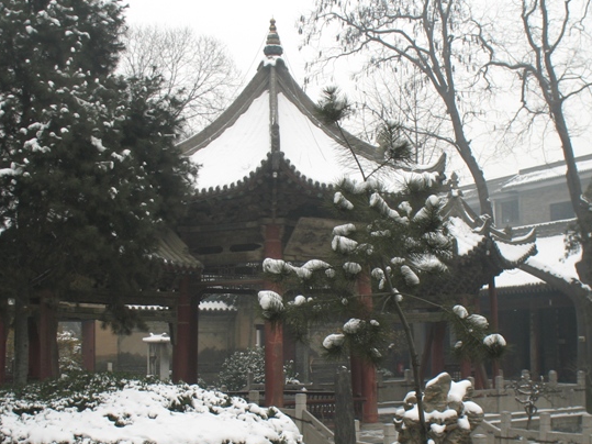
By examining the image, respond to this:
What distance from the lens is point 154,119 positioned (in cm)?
1190

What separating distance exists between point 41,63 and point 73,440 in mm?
4926

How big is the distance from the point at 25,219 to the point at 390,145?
494 cm

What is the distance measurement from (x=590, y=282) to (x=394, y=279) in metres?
14.6

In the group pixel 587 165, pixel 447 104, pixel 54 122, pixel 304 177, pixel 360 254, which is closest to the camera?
pixel 360 254

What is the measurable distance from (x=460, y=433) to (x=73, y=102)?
5702 mm

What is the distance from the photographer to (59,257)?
9.80 metres

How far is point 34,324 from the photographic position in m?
11.9

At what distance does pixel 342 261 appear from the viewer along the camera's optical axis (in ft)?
19.1

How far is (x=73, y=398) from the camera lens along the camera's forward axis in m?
8.22

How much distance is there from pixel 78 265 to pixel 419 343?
16248 mm

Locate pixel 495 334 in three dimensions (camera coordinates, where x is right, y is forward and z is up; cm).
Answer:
(131, 552, -74)

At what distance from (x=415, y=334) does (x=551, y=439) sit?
1445cm

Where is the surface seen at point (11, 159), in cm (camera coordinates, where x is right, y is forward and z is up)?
(-311, 949, 68)

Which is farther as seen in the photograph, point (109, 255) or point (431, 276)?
point (109, 255)

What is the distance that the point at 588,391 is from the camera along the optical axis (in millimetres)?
17014

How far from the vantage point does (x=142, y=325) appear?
11160 mm

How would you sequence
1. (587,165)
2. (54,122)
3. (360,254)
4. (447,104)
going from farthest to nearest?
(587,165) > (447,104) > (54,122) > (360,254)

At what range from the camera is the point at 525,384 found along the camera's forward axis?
16673 millimetres

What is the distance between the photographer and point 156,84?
12113 mm

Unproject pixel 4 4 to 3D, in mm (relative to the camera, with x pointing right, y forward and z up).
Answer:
(-3536, 10627, 2634)

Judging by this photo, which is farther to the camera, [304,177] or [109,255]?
[304,177]

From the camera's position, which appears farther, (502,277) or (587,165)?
(587,165)
